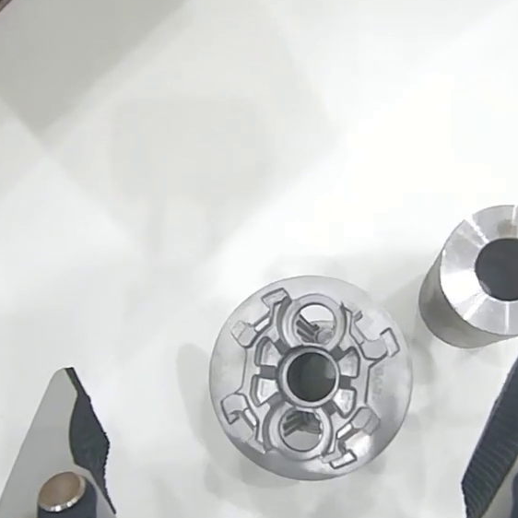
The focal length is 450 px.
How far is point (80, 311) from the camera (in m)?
0.192
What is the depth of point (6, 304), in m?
0.197
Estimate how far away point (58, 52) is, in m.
0.203
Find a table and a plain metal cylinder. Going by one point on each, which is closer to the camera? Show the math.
Table: at (383, 69), depth ≈ 18.2 cm
Plain metal cylinder: at (500, 288), depth ≈ 12.8 cm
Depths: 12.8 < 18.2
Closer to the camera: plain metal cylinder
